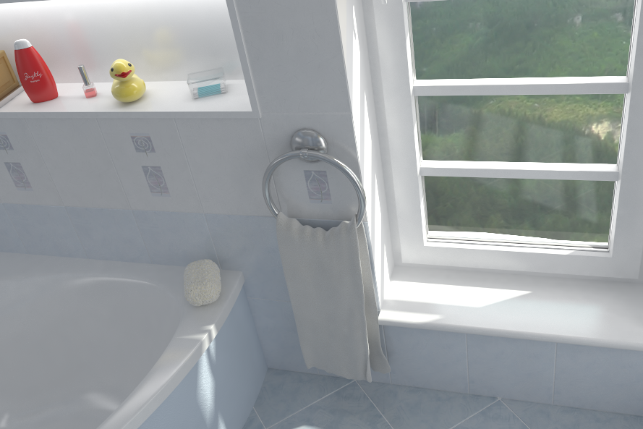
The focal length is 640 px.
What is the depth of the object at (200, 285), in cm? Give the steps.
Endpoints: (202, 259), (202, 305)
Actual size ≈ 14.1 cm
Size in the image = 305 − 259 = 46 px
Depth = focal length × actual size / size in the image = 640 × 14.1 / 46 = 196.2 cm
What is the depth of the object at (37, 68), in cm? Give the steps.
Endpoints: (19, 39), (46, 101)
Actual size ≈ 19.8 cm
Size in the image = √((46 − 19)² + (101 − 39)²) = 68 px
Depth = focal length × actual size / size in the image = 640 × 19.8 / 68 = 186.4 cm
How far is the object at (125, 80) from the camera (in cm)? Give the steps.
Endpoints: (123, 59), (123, 102)
Actual size ≈ 12.2 cm
Size in the image = 102 − 59 = 43 px
Depth = focal length × actual size / size in the image = 640 × 12.2 / 43 = 181.6 cm
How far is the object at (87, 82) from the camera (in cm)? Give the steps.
Endpoints: (82, 65), (91, 97)
Actual size ≈ 9.9 cm
Size in the image = √((91 − 82)² + (97 − 65)²) = 33 px
Depth = focal length × actual size / size in the image = 640 × 9.9 / 33 = 192.0 cm
